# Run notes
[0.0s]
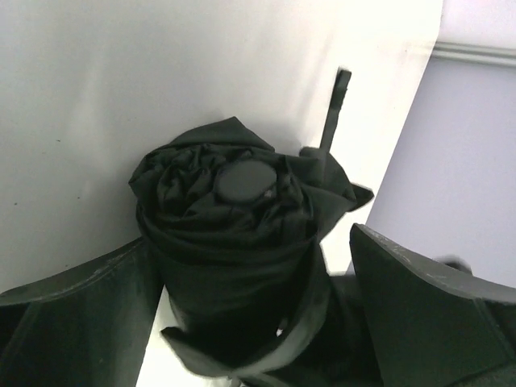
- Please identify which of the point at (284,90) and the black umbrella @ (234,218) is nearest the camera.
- Looks like the black umbrella @ (234,218).
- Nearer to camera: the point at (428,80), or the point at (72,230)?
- I'd say the point at (72,230).
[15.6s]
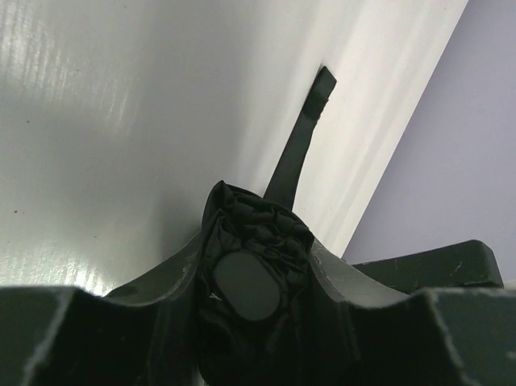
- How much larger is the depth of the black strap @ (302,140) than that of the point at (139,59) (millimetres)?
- 139 mm farther.
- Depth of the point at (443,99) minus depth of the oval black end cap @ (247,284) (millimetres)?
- 552 mm behind.
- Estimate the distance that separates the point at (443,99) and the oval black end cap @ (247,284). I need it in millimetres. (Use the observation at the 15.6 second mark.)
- It comes to 712 mm.
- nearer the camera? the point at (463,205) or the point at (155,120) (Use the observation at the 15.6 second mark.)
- Closer: the point at (155,120)
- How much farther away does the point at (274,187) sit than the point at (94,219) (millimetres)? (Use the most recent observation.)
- 120 mm more distance.
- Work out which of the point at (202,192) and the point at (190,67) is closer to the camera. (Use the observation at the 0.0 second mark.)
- The point at (202,192).
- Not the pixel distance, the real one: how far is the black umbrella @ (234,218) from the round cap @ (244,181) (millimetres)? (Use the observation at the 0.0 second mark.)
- Close to 15 mm.
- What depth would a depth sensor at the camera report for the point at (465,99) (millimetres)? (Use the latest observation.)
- Approximately 629 mm.
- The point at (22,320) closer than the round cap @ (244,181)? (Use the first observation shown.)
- Yep.
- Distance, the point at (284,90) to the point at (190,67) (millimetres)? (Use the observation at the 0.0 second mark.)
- 89 mm
